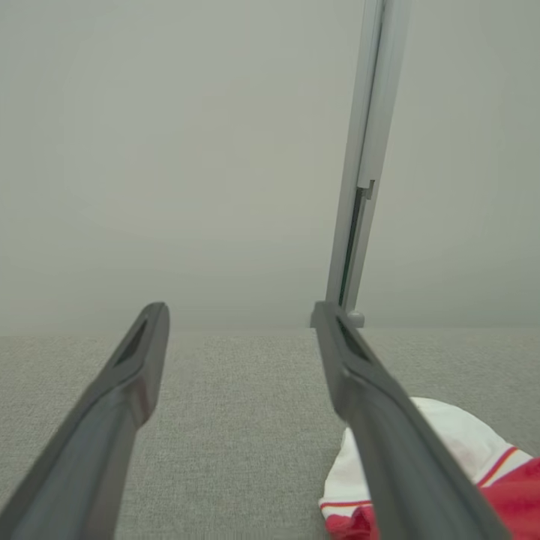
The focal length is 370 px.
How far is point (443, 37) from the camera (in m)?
0.572
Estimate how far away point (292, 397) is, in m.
0.323
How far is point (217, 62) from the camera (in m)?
0.583
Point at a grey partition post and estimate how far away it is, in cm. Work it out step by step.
Pixel: (374, 98)
Endpoints: (345, 158), (383, 163)
Span in pixels = √((383 − 345)² + (163 − 158)²) = 38 px
Actual span ≈ 6.7 cm
Depth = focal length × actual span / span in pixels = 370 × 6.7 / 38 = 65.2 cm
